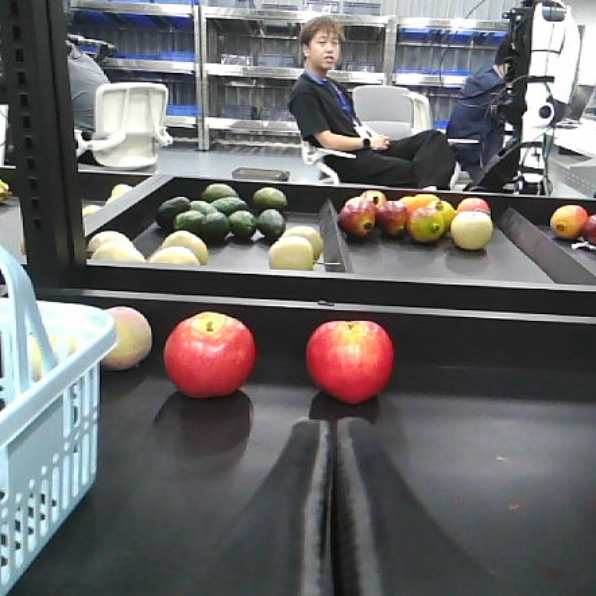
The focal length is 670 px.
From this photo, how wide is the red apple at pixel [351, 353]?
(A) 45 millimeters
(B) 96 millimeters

(B) 96 millimeters

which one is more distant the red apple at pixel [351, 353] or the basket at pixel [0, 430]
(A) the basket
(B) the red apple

(B) the red apple

